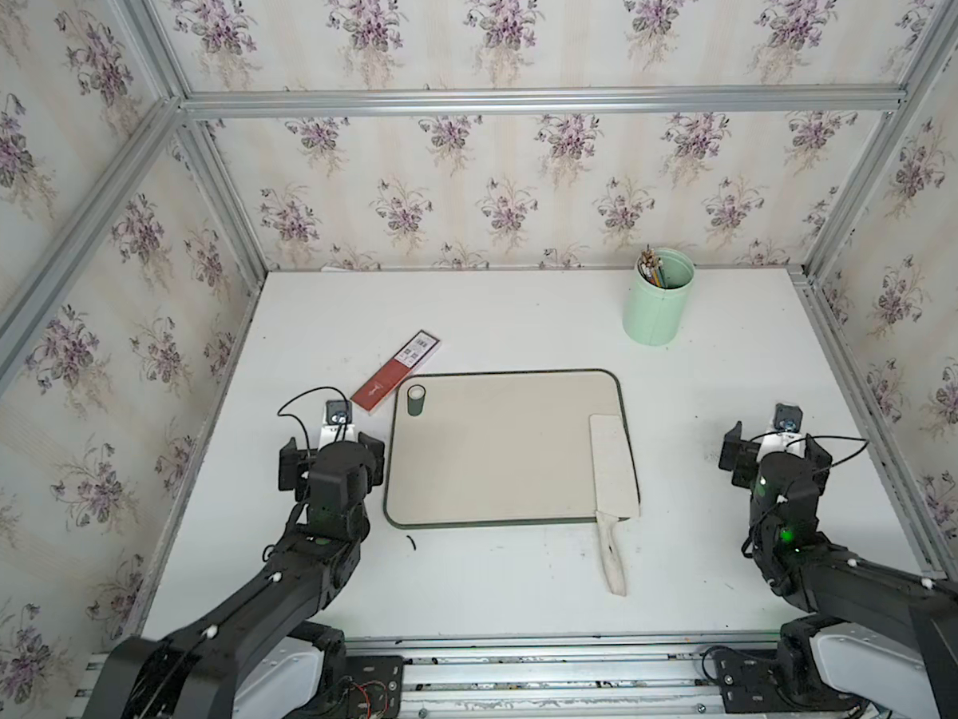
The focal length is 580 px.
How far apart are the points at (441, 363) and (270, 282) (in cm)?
42.5
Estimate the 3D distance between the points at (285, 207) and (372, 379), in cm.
40.4
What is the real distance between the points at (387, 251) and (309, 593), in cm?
77.9
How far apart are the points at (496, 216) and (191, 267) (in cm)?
56.6
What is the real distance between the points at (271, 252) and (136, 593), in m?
0.66
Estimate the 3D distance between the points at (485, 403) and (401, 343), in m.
0.21
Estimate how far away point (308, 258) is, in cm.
124.6
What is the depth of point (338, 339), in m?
1.38
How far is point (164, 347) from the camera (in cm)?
94.8
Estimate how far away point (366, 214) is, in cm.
117.3
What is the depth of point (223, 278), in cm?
114.2
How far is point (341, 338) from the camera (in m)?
1.39
